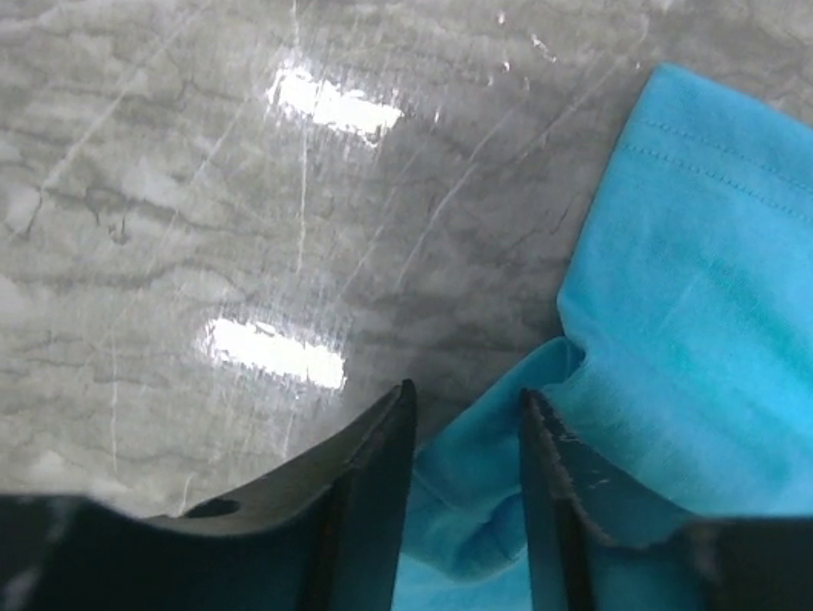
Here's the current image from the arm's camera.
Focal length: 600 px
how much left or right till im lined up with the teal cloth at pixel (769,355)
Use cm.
8 centimetres to the right, approximately.
